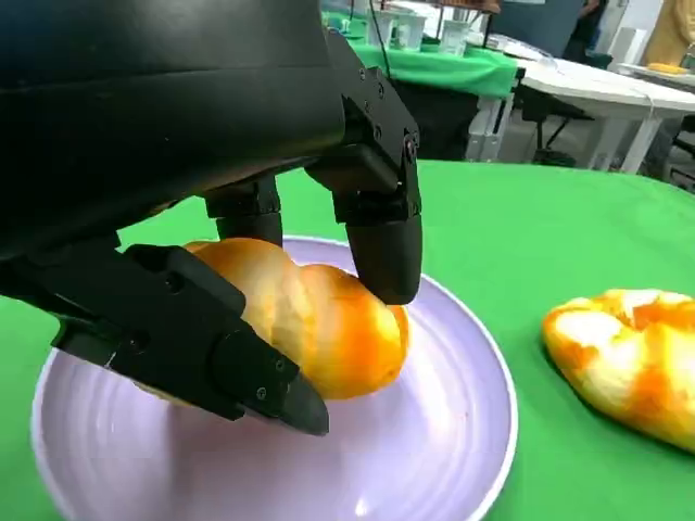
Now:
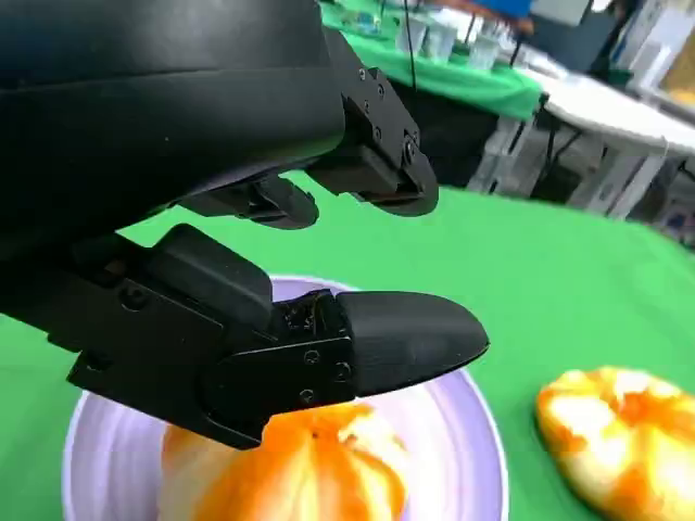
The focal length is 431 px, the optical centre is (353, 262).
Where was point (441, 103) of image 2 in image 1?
[419, 91]
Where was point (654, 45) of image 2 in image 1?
[628, 29]
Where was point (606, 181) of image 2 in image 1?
[599, 149]
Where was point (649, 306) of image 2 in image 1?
[653, 240]
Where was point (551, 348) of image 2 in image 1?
[553, 285]
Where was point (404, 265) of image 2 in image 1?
hidden
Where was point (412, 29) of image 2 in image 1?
[379, 23]
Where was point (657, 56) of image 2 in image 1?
[633, 38]
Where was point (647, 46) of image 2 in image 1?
[622, 30]
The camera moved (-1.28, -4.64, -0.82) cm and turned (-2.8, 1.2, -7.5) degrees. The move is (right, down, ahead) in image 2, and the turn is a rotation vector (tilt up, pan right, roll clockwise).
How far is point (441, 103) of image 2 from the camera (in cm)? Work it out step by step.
Same point in image 1: (419, 91)
Lens distortion: small
With the camera's turn undone = (419, 91) rotated by (2.8, -1.2, 7.5) degrees = (435, 77)
Shift in y = 77 - 103 = -26 px
Pixels from centre = 77 - 262 = -185 px
Depth = (focal length * move down - pixels from centre * move ahead) / shift = (431 * (-4.64) - (-185) * (-0.82)) / (-26) = (-1999.84 - 151.7) / (-26) = -2151.54 / (-26) = 82.8 cm
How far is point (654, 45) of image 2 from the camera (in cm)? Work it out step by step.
Same point in image 1: (628, 29)
Lens distortion: small
With the camera's turn undone = (628, 29) rotated by (2.8, -1.2, 7.5) degrees = (652, 43)
Shift in x = 652 - 654 = -2 px, too small to triangulate
Depth by eye ~ 445.9 cm
